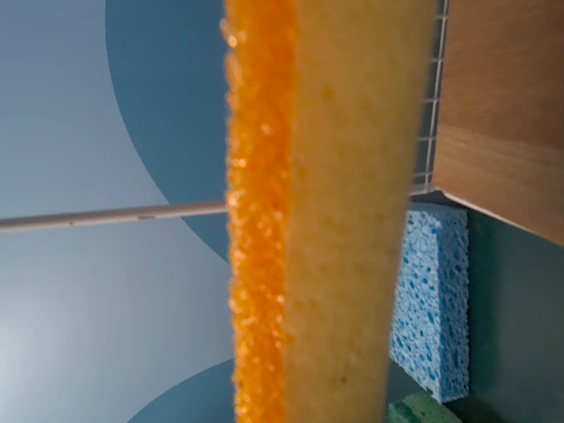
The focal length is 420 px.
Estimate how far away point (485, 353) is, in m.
0.160
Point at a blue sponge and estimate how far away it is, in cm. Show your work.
Location: (431, 351)
Edge pixels: (429, 204), (429, 392)
Size in the image = 392 - 204 = 188 px
True size ≈ 7.4 cm
Depth = focal length × true size / size in the image = 420 × 7.4 / 188 = 16.5 cm
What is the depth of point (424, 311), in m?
0.174
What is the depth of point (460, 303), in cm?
16.3
